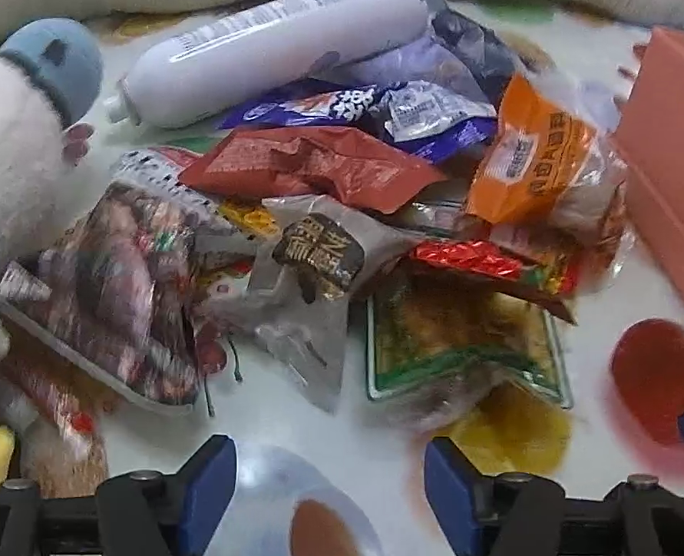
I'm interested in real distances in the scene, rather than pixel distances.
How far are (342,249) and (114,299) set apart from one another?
0.097 meters

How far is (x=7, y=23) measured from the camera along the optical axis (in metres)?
0.416

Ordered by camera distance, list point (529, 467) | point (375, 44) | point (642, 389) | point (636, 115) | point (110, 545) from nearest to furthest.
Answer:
point (110, 545)
point (529, 467)
point (642, 389)
point (636, 115)
point (375, 44)

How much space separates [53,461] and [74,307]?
0.220 ft

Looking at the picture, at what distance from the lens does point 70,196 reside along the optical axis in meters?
0.313

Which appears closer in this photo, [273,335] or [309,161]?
[273,335]

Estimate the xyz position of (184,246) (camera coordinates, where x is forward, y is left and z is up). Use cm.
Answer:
(23.4, 6.5, 1.4)

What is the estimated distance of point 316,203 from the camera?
0.853 feet

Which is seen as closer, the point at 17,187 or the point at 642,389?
the point at 17,187

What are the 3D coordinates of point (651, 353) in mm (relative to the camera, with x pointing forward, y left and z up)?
(282, -170, -39)

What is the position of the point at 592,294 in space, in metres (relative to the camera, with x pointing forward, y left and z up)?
(0.306, -0.142, -0.008)

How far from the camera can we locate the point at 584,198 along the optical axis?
288mm

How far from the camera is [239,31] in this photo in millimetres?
339

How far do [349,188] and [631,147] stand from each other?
0.692 feet

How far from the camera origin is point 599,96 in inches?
18.34

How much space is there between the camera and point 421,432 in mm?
239

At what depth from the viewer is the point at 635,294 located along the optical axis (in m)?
0.310

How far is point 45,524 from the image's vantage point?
8.2 cm

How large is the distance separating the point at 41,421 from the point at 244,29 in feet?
0.854

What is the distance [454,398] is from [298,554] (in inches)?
3.78

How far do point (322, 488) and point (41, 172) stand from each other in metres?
0.181

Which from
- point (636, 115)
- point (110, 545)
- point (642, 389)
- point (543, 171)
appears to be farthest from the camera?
point (636, 115)

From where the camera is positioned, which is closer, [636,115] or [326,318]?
[326,318]
